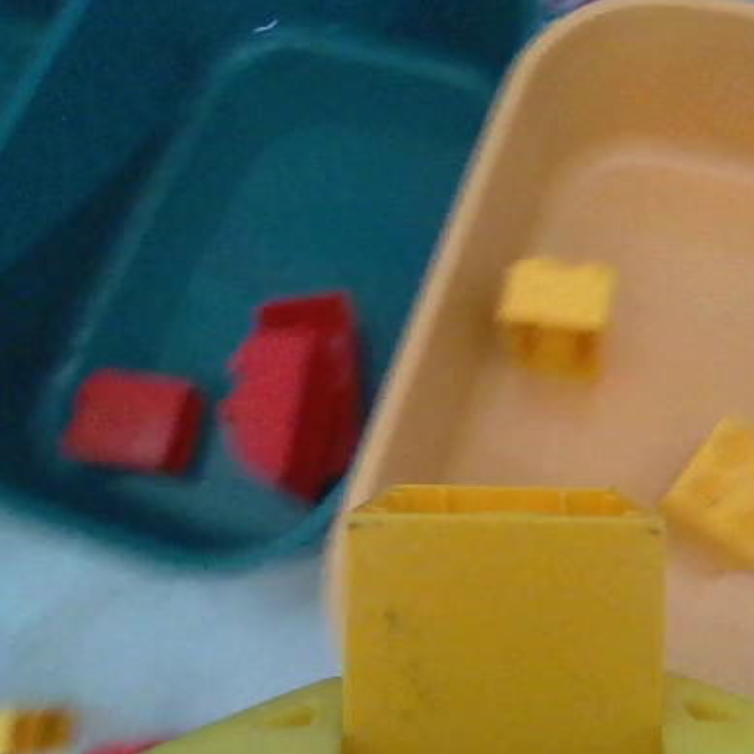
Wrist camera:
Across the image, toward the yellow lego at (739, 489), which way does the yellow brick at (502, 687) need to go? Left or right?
right

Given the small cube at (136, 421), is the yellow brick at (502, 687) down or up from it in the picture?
down

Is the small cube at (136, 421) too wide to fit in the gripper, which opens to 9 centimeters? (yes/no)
no

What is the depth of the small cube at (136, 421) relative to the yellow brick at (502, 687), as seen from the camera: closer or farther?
farther

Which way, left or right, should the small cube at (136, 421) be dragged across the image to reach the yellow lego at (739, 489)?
right

